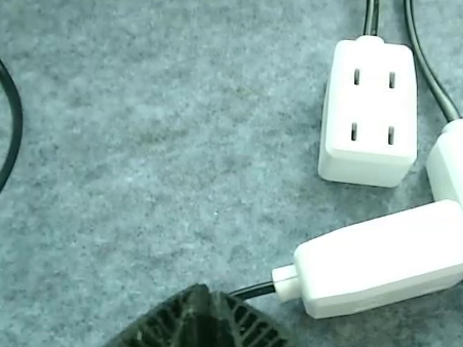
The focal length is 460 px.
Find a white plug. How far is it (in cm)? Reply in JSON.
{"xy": [385, 263], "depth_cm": 12.8}
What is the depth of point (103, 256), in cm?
16.0
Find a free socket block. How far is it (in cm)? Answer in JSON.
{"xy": [365, 113], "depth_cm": 15.3}
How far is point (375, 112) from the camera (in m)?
0.15
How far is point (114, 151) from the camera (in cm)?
17.5
